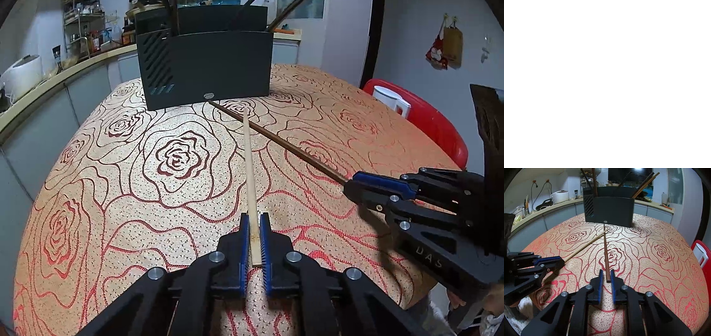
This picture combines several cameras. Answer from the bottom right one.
What's the distance to the black utensil holder at (x=610, y=210) from the camera position (cm)?
Approximately 27.1 cm
Measure the black utensil holder at (x=610, y=210) to the light chopstick at (x=583, y=247), straight line. I need it in cm.
Approximately 18.1 cm
From the camera, how far is the dark brown chopstick at (x=605, y=250) (cm)?
Approximately 17.7 cm
